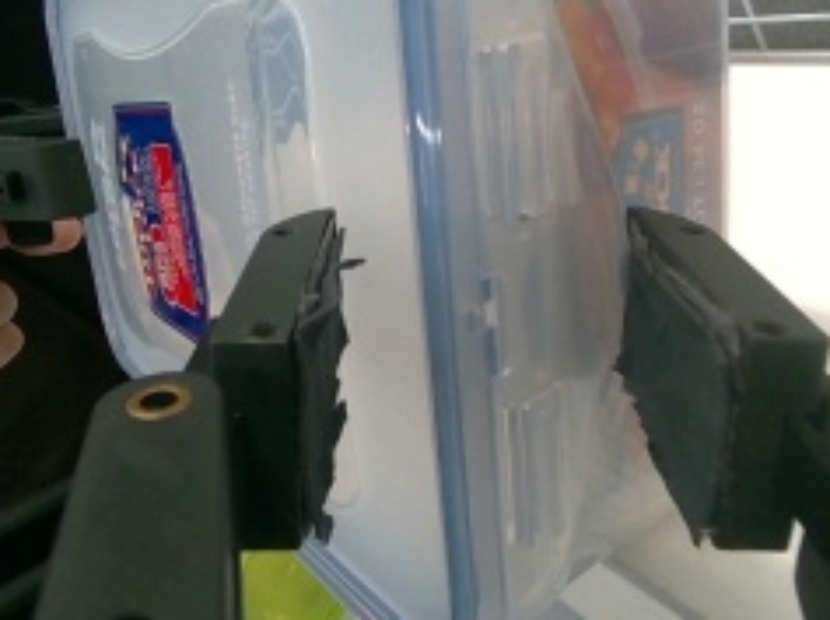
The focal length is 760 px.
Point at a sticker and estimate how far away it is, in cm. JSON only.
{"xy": [152, 155], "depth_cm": 21.1}
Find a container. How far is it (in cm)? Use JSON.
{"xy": [386, 29], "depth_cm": 9.3}
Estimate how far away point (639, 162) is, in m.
0.116
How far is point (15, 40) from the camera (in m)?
1.075
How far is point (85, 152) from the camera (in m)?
0.251
